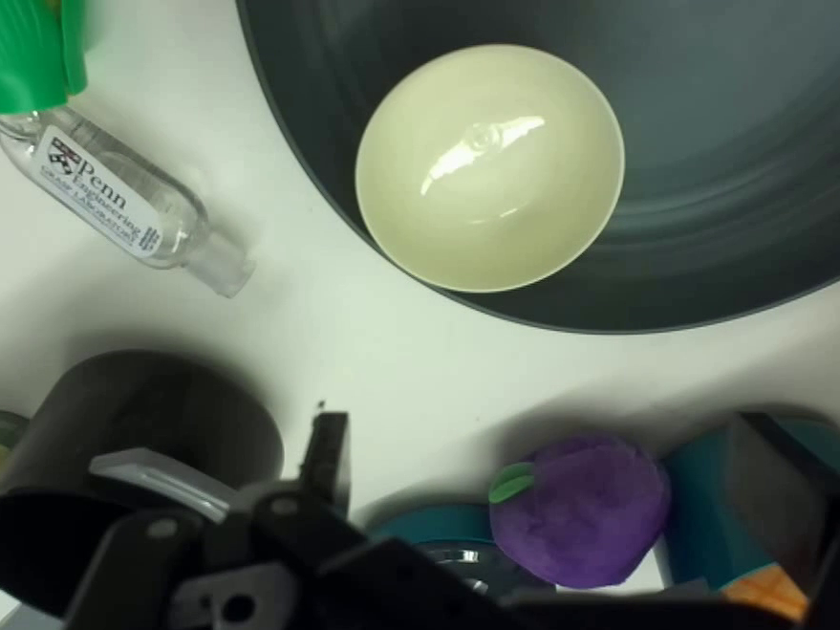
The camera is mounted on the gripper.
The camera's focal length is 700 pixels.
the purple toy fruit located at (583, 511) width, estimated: 2.8 inches
